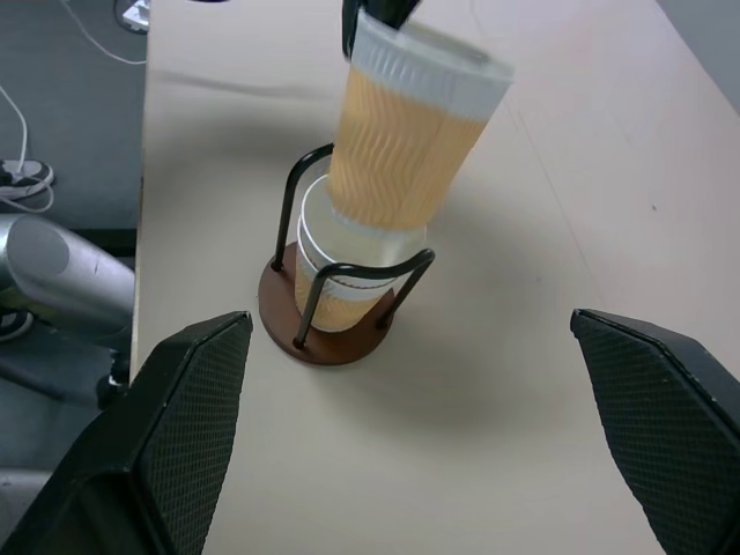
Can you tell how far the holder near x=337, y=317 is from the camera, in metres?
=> 0.295 m
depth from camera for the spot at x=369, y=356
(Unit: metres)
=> 0.327 m
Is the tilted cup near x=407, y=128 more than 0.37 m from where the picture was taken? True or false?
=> False
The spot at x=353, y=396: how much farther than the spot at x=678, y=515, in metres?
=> 0.241 m
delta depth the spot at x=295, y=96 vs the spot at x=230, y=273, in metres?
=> 0.108 m
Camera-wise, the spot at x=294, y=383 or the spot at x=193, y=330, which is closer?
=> The spot at x=193, y=330
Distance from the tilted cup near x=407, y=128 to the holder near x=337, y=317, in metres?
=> 0.152 m
